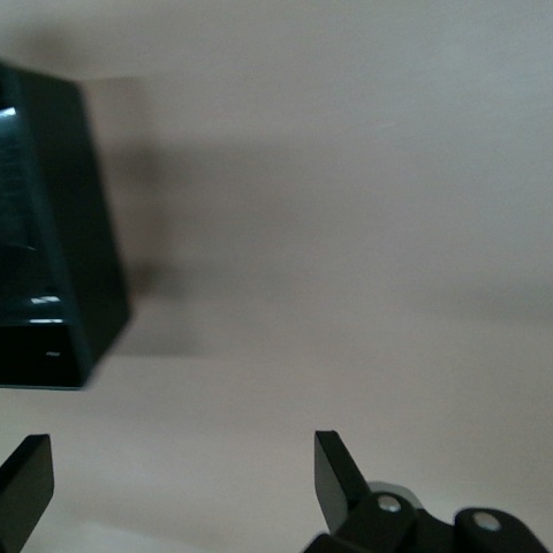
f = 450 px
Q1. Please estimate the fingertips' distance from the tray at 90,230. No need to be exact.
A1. Looks like 0.23 meters.

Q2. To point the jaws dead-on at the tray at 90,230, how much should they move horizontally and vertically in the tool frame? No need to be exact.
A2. Shift 0.09 meters to the left and 0.07 meters up.

